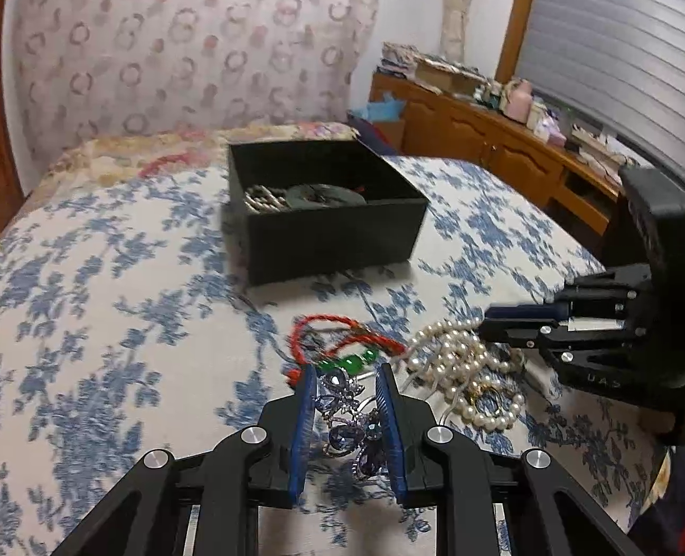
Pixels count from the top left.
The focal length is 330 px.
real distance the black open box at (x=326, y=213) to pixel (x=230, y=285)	8.1 cm
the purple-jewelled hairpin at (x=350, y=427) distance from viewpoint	10.6 cm
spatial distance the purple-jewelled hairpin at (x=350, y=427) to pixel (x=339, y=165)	26.0 cm
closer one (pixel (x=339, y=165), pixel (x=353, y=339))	pixel (x=353, y=339)
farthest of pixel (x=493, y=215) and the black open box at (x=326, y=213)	pixel (x=493, y=215)
